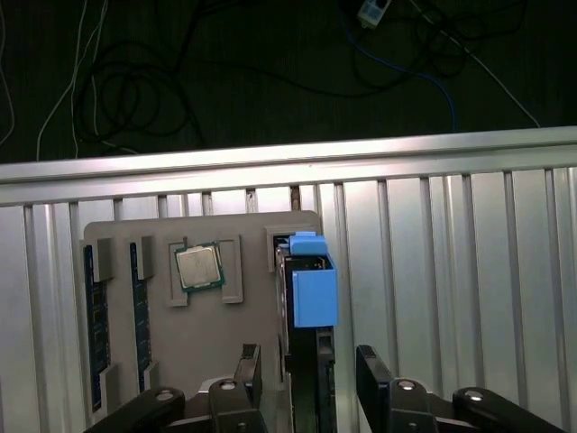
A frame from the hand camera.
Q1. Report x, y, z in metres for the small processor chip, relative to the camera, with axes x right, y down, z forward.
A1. (-0.075, 0.036, 0.299)

